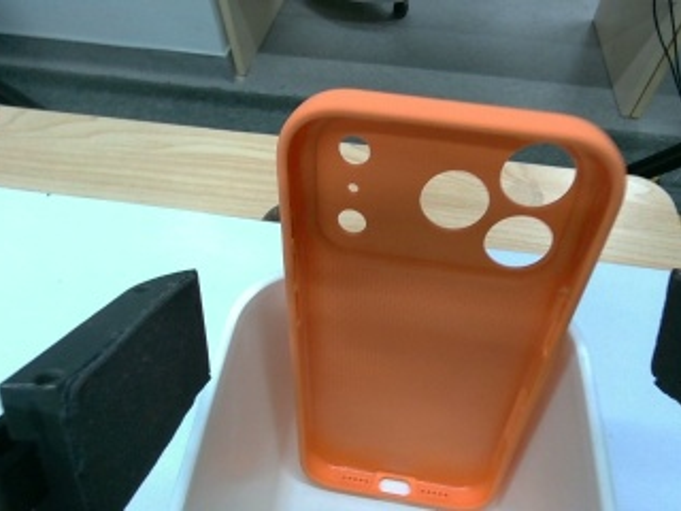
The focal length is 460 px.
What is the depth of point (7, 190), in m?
0.277
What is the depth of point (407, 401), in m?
0.148
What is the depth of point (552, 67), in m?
1.481
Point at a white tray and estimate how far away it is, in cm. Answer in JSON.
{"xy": [241, 473], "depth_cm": 13.6}
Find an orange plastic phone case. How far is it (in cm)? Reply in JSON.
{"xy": [428, 326], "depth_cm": 12.8}
